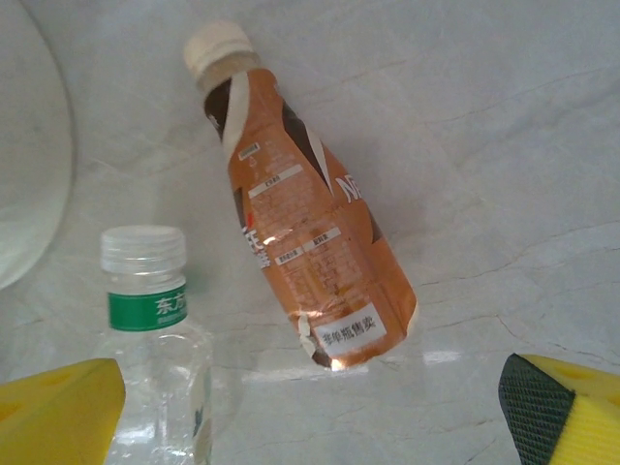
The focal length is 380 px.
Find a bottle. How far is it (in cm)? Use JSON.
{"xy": [336, 278], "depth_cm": 15.3}
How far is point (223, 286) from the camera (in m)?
0.225
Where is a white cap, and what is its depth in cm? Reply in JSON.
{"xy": [220, 39], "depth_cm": 17.8}
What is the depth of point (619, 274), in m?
0.199
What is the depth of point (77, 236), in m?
0.230
